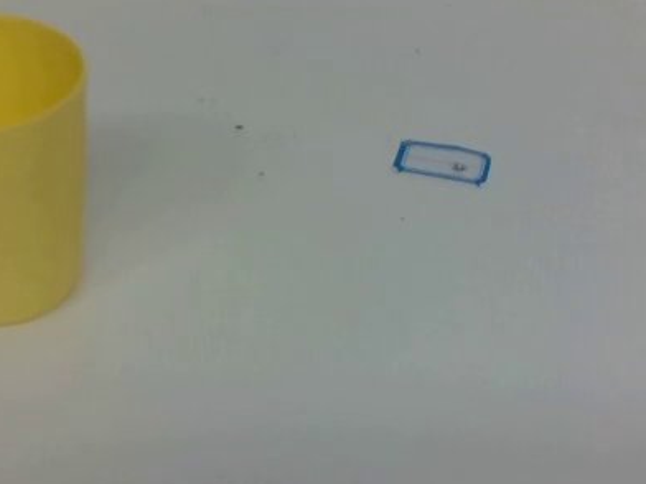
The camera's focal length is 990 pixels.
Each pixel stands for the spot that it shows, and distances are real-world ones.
<question>Give an estimate of the distance between the point at [434, 237] and the point at [5, 94]. Tell me briefly.</question>
<answer>approx 0.166 m</answer>
<question>Find the distance between the point at [391, 376] and the point at [172, 292]. Tell me briefly.</question>
<answer>Roughly 0.083 m.</answer>
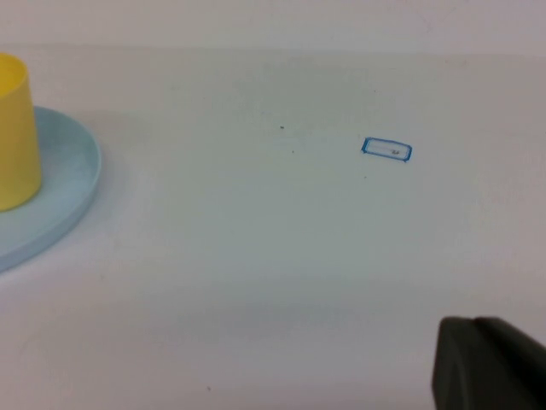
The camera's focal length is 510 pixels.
<question>Give an estimate of the distance between the point at [151, 348] and the small blue-outlined rectangle located at [386, 149]. Tell me briefly.</question>
<answer>approx 0.231 m</answer>
<question>Find the distance between the point at [536, 301] and the point at [415, 344]. Tell me briefly.</question>
<answer>Roughly 0.079 m.</answer>
